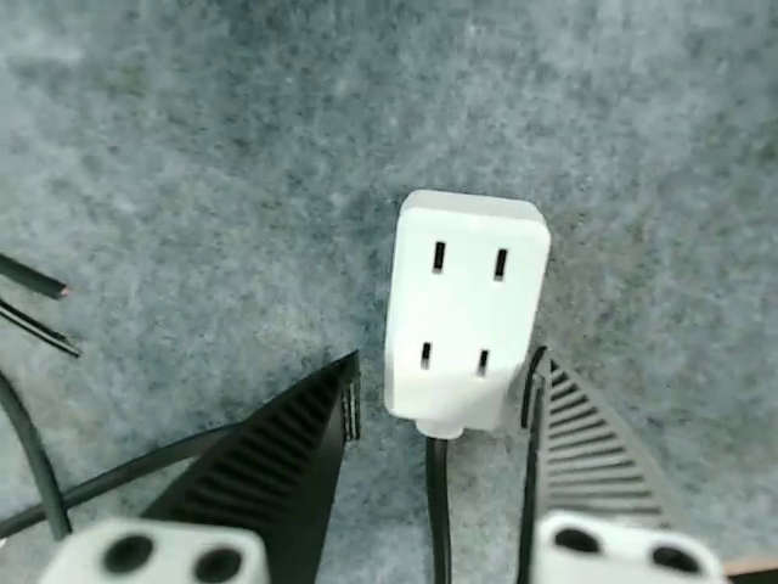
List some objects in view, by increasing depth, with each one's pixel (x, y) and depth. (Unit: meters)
- white power strip: [113, 550], 0.072 m
- white power strip: [468, 274], 0.107 m
- black cable: [437, 449], 0.141 m
- black cable: [46, 286], 0.143 m
- black cable: [71, 349], 0.149 m
- black cable: [193, 445], 0.154 m
- black cable: [29, 438], 0.161 m

